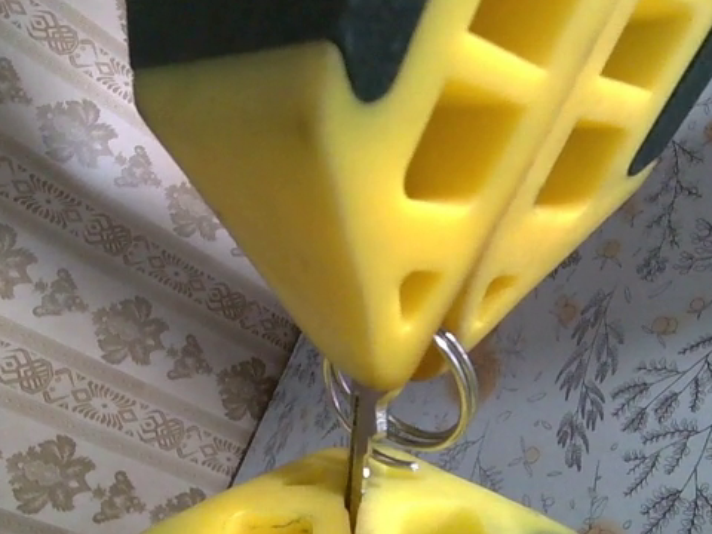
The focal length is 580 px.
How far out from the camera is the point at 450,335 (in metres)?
0.064

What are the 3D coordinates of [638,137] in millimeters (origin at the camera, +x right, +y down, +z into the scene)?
(30, -14, 62)

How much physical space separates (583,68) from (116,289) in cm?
55.8

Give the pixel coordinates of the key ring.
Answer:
[438, 386]

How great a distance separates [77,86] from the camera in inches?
21.38

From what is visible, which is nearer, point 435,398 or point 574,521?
point 574,521

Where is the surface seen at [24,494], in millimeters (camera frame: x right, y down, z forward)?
(-287, 197, 490)

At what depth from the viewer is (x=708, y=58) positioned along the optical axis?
0.063 m

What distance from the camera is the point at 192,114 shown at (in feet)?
0.162

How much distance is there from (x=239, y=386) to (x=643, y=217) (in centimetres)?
41.9

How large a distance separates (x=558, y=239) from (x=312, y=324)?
0.094 feet

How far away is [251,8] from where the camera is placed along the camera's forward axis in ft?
0.133

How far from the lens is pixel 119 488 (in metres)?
0.531

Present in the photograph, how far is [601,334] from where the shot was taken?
0.333 metres

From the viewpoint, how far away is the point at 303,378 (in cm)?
57.5

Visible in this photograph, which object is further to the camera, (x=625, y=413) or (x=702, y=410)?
(x=625, y=413)

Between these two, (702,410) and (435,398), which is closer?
(702,410)
